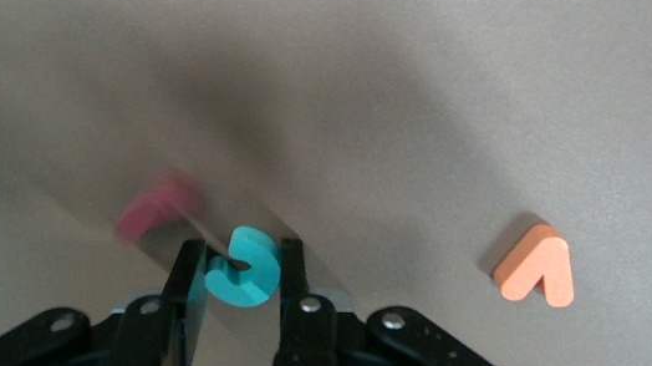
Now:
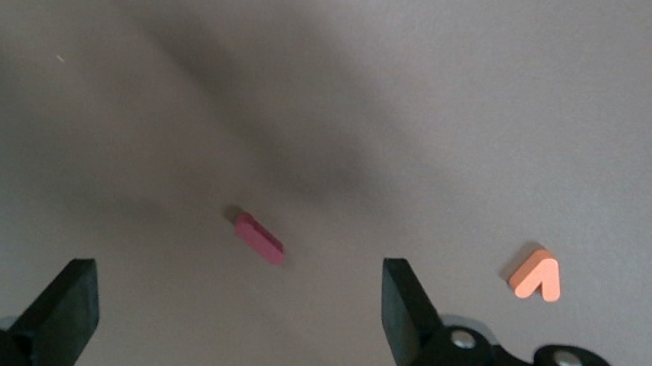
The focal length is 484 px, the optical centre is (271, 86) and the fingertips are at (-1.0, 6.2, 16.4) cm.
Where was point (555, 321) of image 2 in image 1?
[566, 338]
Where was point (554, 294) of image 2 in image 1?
[564, 295]
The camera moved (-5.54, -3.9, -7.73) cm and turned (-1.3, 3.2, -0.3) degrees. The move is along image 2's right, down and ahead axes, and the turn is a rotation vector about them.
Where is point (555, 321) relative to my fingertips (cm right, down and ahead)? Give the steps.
Same point in image 1: (566, 338)
Lens distortion: small
With the camera's turn undone = (566, 338) rotated by (1.3, -3.2, 0.3) degrees = (526, 318)
Parallax in x = 526 - 555 = -29 px
Pixels from centre = 526 - 271 = 255 px
Depth = (focal length * move right - pixels from centre * move ahead) / parallax = (484 * (-5.54) - 255 * (-7.73)) / (-29) = (-2681.36 - (-1971.15)) / (-29) = -710.21 / (-29) = 24.5 cm
Right of the camera ~ 14.6 cm
Down from the camera ~ 12.1 cm
Offset = (right, down, depth) - fingertips = (14.6, 12.1, 24.5) - (-1.0, 6.2, 16.4) = (15.6, 5.9, 8.1) cm
Between the fingers? no
